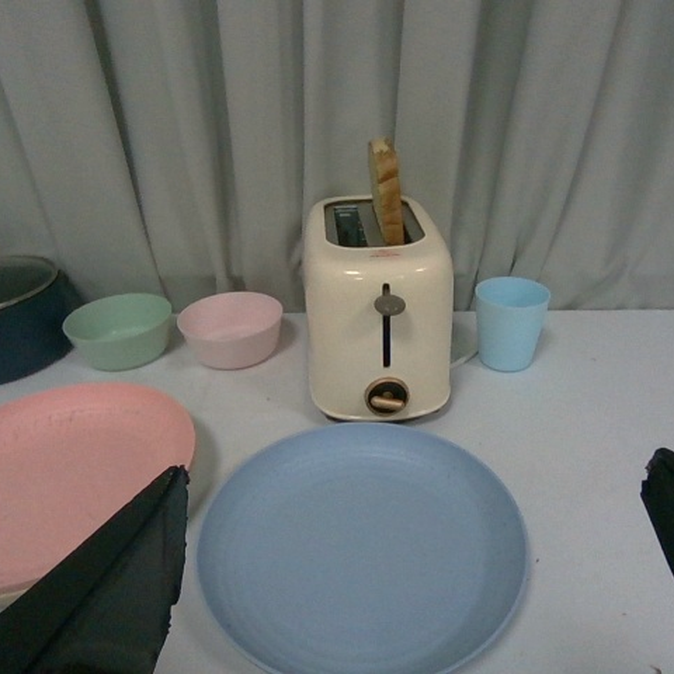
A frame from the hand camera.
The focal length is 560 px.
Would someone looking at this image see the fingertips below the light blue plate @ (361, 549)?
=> No.
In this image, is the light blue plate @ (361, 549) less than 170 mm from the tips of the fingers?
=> No.
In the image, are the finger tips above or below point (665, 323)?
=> Below.
